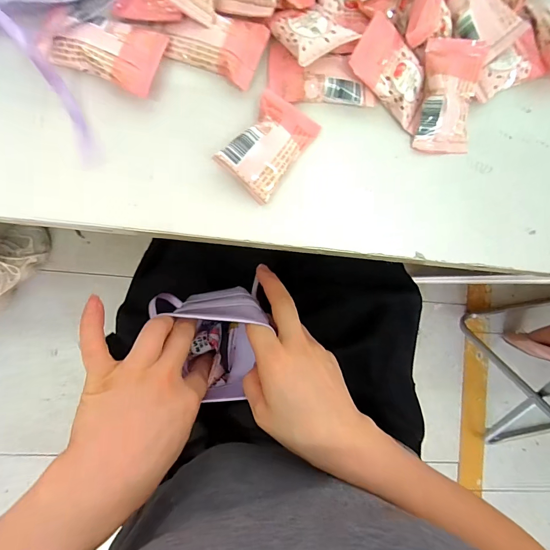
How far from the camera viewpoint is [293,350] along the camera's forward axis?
0.868ft

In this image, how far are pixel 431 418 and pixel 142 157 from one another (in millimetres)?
1053

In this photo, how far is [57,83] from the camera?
0.206m

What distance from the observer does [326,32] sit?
21.1 centimetres

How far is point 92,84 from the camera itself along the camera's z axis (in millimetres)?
218

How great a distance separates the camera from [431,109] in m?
0.236

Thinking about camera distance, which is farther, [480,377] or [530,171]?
[480,377]

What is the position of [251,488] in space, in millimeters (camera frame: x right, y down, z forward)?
(-18, 157, 260)

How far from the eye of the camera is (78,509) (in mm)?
202

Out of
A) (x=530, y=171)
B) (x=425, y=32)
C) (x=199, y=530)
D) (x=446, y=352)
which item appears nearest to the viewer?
(x=199, y=530)

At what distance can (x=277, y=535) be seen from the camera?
0.183 meters

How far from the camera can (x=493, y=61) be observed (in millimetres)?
239

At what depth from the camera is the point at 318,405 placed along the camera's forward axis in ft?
0.818

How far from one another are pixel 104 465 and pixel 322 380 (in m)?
0.151

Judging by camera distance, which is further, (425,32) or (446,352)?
(446,352)

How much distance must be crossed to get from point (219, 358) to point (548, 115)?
33.3 centimetres

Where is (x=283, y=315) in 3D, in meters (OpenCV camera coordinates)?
(0.007, 0.033, 0.288)

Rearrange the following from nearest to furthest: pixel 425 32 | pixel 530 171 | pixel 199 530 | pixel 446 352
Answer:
pixel 199 530
pixel 425 32
pixel 530 171
pixel 446 352

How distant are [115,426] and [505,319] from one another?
1.104m

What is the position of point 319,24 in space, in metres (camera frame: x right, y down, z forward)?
(0.027, -0.152, 0.213)

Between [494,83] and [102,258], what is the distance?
93.4 centimetres

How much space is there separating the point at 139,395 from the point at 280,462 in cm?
12.1

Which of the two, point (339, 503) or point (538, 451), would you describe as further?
point (538, 451)
